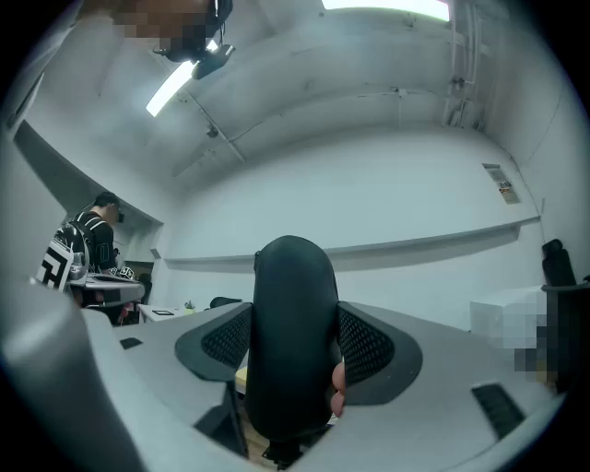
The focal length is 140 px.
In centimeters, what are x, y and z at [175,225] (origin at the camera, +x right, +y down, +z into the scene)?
(-239.4, -18.2, 228.3)

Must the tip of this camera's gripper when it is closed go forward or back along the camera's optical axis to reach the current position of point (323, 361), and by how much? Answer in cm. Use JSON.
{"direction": "back", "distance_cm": 2.5}

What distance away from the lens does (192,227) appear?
1.962m

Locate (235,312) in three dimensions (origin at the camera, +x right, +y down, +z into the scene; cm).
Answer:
(-4.3, 5.7, 8.9)

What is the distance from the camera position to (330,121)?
1563 millimetres

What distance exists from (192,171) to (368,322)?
344.9 centimetres

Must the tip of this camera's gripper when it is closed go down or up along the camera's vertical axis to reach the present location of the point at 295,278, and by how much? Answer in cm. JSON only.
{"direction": "up", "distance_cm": 1.9}

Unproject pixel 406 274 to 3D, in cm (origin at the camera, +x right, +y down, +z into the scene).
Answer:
(87.6, 31.5, 90.3)

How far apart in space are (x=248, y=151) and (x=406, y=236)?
7.937ft

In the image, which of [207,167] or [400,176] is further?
[207,167]

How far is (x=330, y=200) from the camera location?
48.79 inches

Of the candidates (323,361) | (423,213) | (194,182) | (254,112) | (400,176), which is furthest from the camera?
(194,182)

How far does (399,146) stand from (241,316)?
2.013 metres

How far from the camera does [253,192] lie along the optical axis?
1.700 metres

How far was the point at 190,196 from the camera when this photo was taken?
2.521m

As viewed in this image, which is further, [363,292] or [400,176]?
[400,176]

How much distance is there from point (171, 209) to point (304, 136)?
306.2 centimetres

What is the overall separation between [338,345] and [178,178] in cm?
385.7

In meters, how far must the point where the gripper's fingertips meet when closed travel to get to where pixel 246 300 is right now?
1.427

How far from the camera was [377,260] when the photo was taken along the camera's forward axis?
1029 mm

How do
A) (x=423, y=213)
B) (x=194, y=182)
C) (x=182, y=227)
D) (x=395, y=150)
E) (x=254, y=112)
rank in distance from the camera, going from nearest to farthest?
(x=423, y=213)
(x=395, y=150)
(x=254, y=112)
(x=182, y=227)
(x=194, y=182)

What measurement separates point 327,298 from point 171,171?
3.900 metres

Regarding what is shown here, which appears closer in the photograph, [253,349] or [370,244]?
[253,349]

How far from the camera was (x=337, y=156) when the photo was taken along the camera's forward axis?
4.788ft

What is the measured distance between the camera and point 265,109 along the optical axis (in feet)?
4.765

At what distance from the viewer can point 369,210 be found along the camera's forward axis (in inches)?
42.07

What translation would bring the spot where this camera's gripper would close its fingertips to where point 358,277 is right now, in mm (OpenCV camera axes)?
(516, 291, 931)
